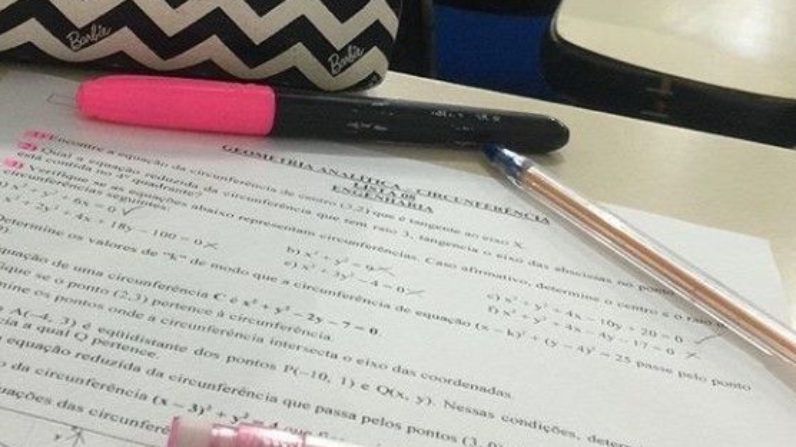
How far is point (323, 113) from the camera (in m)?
0.55
